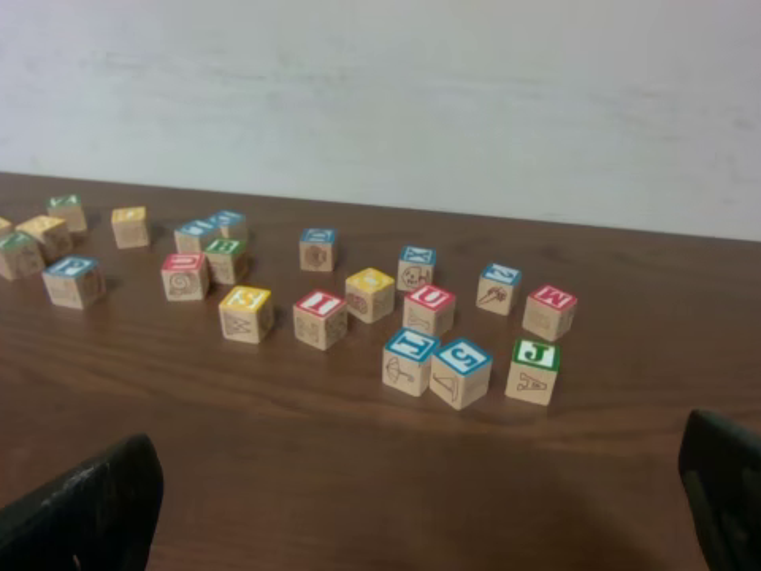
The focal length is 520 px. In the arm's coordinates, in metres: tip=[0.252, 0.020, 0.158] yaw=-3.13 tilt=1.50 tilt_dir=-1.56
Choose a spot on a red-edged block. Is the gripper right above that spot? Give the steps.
Red-edged block: pixel (430, 302)
Where the gripper would land: below the picture
Gap right in the picture: about 0.022 m
Gap up in the picture: about 0.273 m
Picture right, in the arm's axes = (cos(yaw), sin(yaw)) = (cos(-3.13), sin(-3.13)) = (-1.000, -0.012)
Picture up, in the arm's axes = (-sin(yaw), cos(yaw)) = (0.012, -1.000)
Move = gap right * picture right + gap up * picture up = 0.022 * (-1.000, -0.012) + 0.273 * (0.012, -1.000) = (-0.019, -0.273) m
Goal = tip + move = (0.252, 0.020) + (-0.019, -0.273) = (0.233, -0.253) m
Distance to move = sqrt((-0.019)^2 + (-0.273)^2) = 0.274 m
Lined up (within 0.02 m)? 0.274 >= 0.02, so no
